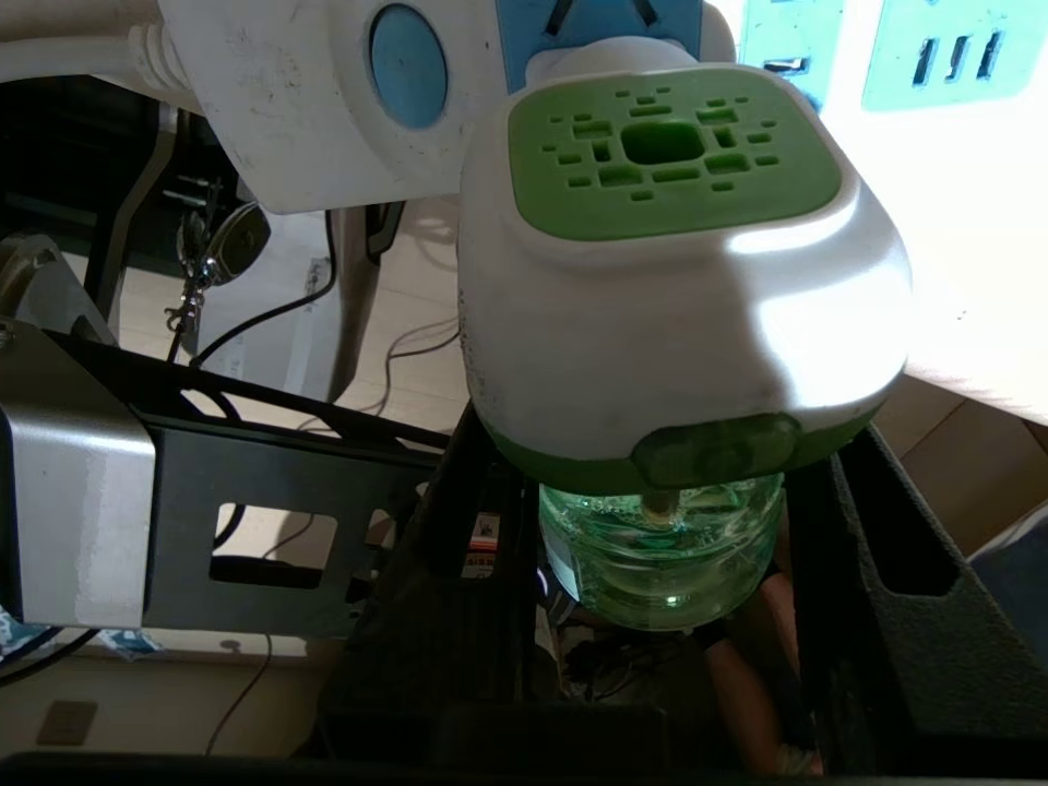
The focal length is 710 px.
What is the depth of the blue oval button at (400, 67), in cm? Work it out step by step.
Real span ≈ 1.3 cm
Endpoints: (372, 75), (444, 57)
Span in pixels = √((444 − 372)² + (75 − 57)²) = 74 px
Distance = focal length × real span ÷ span in pixels = 710 × 1.3 ÷ 74 = 12.5 cm
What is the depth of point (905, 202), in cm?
19.4
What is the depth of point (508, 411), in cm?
7.3
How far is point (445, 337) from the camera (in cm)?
117.8
